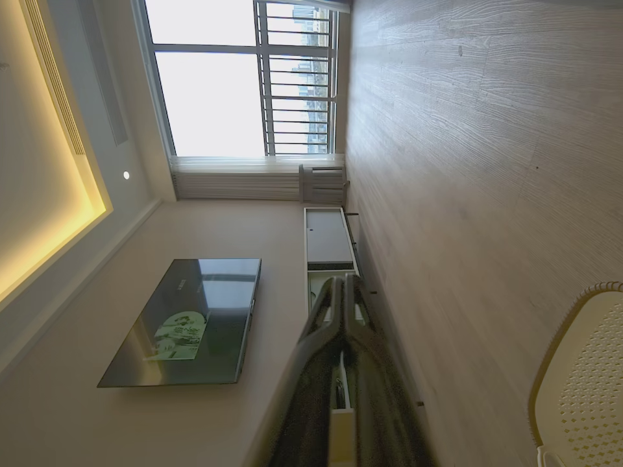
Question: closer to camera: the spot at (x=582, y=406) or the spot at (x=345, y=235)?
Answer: Closer: the spot at (x=582, y=406)

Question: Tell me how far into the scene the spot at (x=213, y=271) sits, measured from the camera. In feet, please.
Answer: About 8.9 feet from the camera.

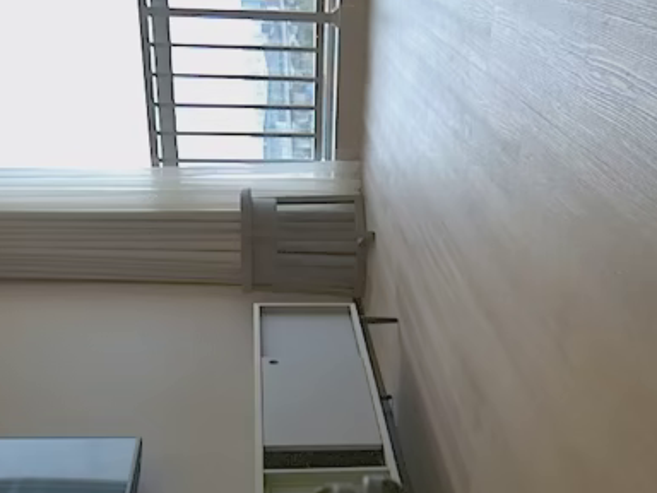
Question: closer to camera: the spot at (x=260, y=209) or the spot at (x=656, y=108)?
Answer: Closer: the spot at (x=656, y=108)

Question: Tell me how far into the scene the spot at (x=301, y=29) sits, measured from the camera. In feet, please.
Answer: About 13.1 feet from the camera.

